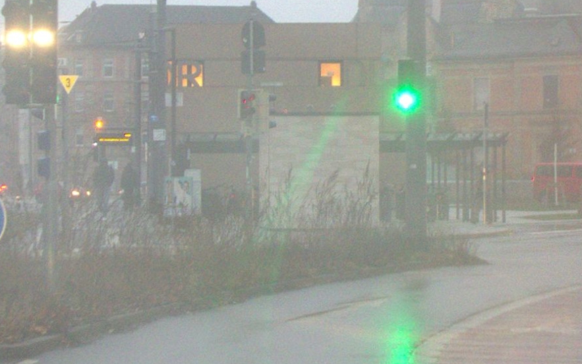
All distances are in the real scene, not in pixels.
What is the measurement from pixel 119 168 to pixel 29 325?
1.50 meters

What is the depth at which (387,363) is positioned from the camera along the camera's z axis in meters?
18.9

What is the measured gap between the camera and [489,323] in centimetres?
4616

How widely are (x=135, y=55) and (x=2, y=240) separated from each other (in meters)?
1.89

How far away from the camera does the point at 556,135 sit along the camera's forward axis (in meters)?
46.1

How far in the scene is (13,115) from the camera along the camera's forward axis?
23140mm

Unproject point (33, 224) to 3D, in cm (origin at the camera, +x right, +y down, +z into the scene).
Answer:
(-216, 36, 1886)

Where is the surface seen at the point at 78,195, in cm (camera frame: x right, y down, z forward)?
(-178, 11, 1884)

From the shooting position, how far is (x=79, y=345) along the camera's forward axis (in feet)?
61.9

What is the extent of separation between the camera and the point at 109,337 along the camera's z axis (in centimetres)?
1889

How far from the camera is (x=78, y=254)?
18856 millimetres

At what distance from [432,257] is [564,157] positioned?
11.8 metres

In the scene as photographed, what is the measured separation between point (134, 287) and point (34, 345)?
0.96m

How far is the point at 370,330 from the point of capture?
23.2 meters

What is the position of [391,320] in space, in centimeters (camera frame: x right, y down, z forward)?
(85, 116, 1903)

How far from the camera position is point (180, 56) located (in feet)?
61.6
